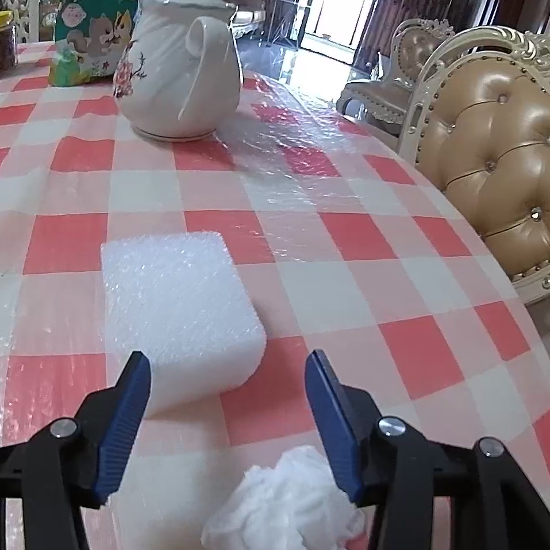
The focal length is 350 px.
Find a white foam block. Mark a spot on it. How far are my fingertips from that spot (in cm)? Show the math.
Where the fingertips would meet: pixel (228, 364), depth ≈ 13.1 cm
White foam block: pixel (181, 308), depth ≈ 13.9 cm
Forward = object depth - fingertip depth = 13.9 - 13.1 = 0.8 cm
Right of the fingertips ≈ -1.8 cm
Down from the fingertips ≈ -2.0 cm
Total distance = sqrt(forward^2 + right^2 + down^2) = sqrt(0.8^2 + (-1.8)^2 + (-2.0)^2) = 2.8 cm
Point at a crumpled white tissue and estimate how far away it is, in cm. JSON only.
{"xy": [287, 510], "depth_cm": 10.8}
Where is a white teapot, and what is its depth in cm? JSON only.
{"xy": [181, 66], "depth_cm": 25.3}
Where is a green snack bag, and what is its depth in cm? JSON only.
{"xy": [92, 20], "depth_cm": 33.9}
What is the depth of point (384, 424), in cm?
7.7
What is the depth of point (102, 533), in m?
0.114
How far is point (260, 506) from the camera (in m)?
0.113
